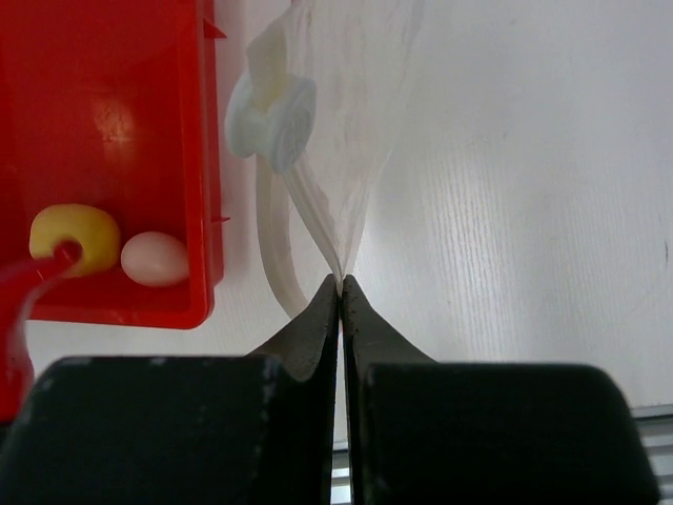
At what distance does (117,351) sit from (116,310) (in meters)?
0.111

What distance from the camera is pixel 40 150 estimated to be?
0.364 m

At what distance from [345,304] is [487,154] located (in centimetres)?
25.7

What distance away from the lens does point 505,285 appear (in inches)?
13.68

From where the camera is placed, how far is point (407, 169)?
0.337 meters

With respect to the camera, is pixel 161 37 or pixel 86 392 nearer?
pixel 86 392

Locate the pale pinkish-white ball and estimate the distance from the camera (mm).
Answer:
(154, 260), 332 mm

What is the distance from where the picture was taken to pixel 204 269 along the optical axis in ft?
0.968

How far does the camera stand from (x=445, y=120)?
326 mm

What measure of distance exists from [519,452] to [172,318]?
310 millimetres

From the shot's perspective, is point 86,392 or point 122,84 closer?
point 86,392

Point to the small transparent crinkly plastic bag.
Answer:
(363,117)

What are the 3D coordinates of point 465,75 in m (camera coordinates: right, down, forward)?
(0.097, -0.140, 0.318)

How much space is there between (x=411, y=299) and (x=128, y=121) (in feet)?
0.945

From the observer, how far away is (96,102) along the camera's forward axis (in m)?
0.350

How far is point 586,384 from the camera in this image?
0.108 ft

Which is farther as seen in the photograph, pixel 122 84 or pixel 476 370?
pixel 122 84

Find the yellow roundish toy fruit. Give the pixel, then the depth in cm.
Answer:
[74, 235], 32.2 cm

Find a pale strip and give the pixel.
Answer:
(271, 258)

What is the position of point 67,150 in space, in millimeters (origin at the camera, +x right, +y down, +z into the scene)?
(-243, -93, 361)

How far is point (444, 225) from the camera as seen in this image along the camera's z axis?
343 mm
